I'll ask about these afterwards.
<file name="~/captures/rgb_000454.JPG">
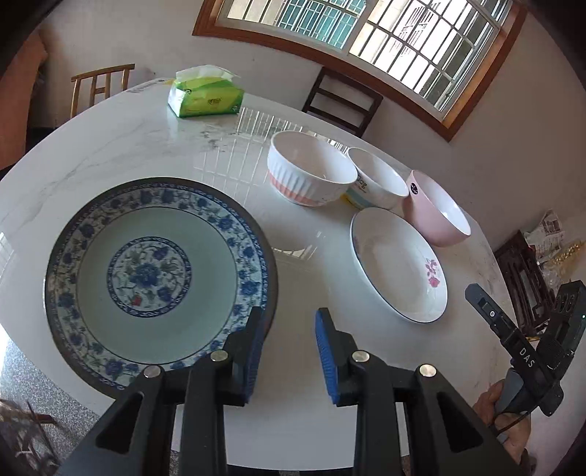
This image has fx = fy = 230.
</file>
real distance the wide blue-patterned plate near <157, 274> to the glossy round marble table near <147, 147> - 22cm
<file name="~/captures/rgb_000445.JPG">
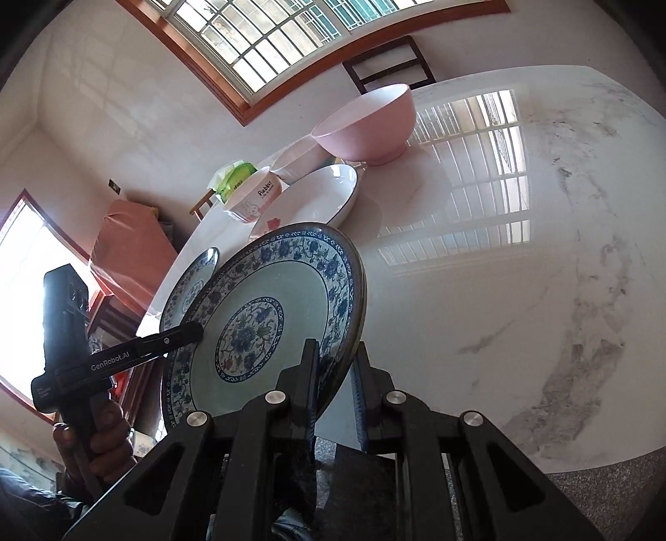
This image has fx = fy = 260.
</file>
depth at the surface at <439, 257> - 18cm
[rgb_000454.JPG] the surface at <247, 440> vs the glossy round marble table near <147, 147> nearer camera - the surface at <247, 440>
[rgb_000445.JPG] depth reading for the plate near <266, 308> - 18cm
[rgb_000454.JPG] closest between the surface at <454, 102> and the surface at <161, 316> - the surface at <161, 316>
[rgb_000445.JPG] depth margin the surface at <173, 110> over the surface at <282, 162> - 71cm
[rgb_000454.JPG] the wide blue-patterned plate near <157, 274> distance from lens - 15cm
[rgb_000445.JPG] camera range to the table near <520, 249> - 14cm
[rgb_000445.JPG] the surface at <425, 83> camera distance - 78cm
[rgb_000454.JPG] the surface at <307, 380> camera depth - 16cm
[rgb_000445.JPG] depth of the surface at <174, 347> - 18cm
